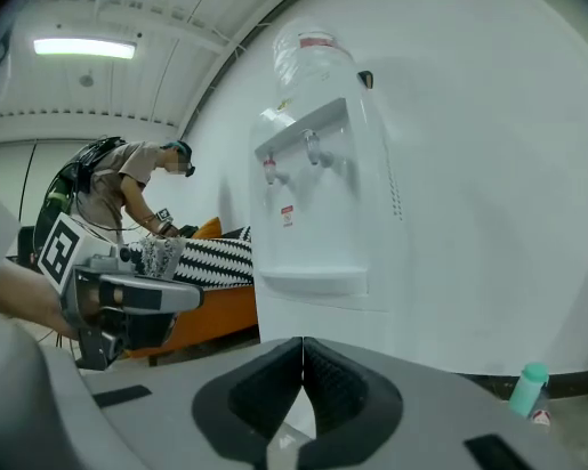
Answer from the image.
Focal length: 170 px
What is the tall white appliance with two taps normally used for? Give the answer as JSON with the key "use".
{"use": "dispensing drinking water"}
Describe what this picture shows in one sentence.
A white water dispenser stands against a white wall, with gripper jaws in the foreground and a person wearing a backpack and headgear leaning over some patterned fabric on the left.
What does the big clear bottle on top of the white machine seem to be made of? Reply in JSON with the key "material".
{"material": "plastic"}
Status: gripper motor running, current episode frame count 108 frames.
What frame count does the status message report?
The status message reports a frame count of 108 frames.
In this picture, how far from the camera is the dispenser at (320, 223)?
310 millimetres
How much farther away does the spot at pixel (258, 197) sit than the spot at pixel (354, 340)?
182 millimetres
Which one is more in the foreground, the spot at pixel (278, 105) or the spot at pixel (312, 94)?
The spot at pixel (312, 94)
